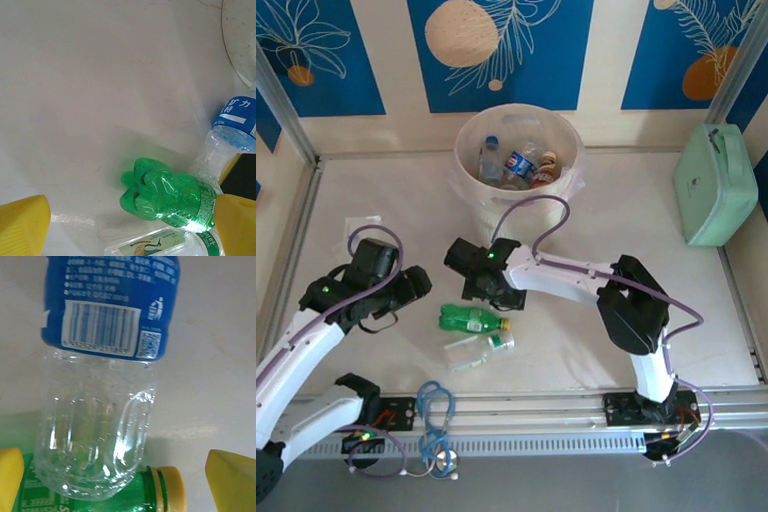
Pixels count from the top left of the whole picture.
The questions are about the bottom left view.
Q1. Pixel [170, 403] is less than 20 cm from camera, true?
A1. Yes.

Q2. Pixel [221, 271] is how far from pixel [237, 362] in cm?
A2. The distance from pixel [237, 362] to pixel [221, 271] is 5.8 cm.

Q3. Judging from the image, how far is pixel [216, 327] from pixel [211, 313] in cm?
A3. A string stretched from pixel [216, 327] to pixel [211, 313] would measure 0.9 cm.

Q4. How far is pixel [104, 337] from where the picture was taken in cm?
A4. Relative to the camera, pixel [104, 337] sits at a depth of 8.0 cm.

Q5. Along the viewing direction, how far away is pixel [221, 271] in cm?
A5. The distance from the camera to pixel [221, 271] is 13.1 cm.

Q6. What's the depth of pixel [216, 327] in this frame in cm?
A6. In camera coordinates, pixel [216, 327] has a depth of 13.9 cm.

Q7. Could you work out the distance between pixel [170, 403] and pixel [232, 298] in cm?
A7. The Euclidean distance from pixel [170, 403] to pixel [232, 298] measures 7.7 cm.

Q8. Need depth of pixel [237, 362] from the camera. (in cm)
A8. Pixel [237, 362] sits 14.3 cm from the camera.

